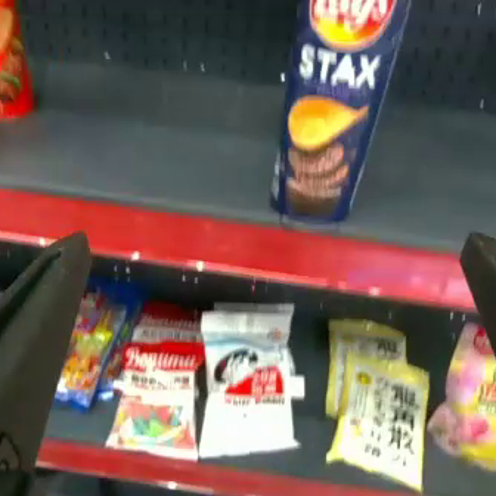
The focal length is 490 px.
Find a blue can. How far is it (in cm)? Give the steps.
Position in the image: (340, 102)
Edges: (285, 98), (378, 114)
Size in pixels = √((378 − 285)² + (114 − 98)²) = 94 px
Actual size ≈ 6.3 cm
Depth = focal length × actual size / size in pixels = 490 × 6.3 / 94 = 32.8 cm
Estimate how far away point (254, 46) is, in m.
0.583
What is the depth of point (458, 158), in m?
0.504
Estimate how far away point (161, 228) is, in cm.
38.0
